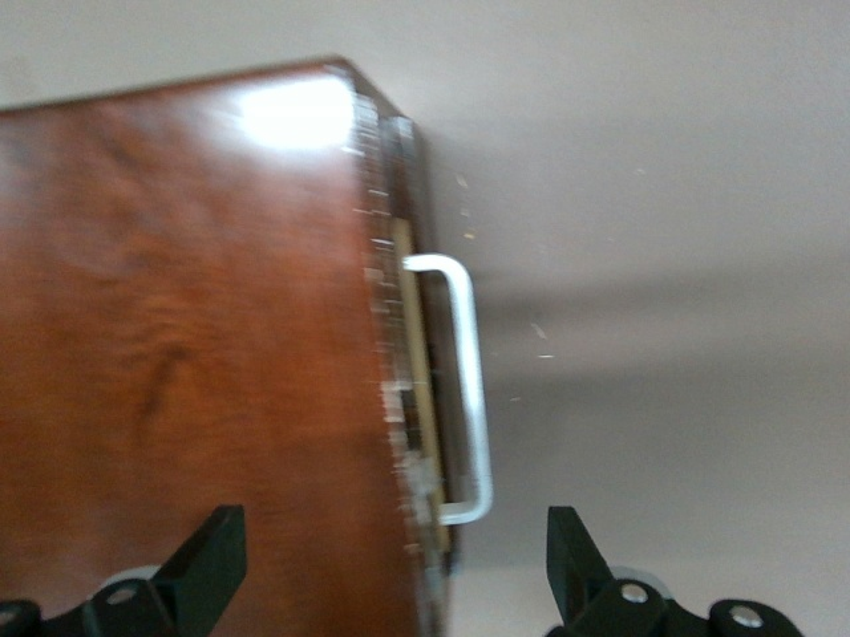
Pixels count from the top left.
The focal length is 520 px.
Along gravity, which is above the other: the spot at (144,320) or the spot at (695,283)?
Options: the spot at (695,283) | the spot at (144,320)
the spot at (144,320)

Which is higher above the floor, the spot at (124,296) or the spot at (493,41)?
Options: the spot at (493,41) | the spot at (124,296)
the spot at (124,296)

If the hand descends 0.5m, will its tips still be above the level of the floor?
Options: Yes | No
No

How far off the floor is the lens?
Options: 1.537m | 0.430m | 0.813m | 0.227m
0.430m

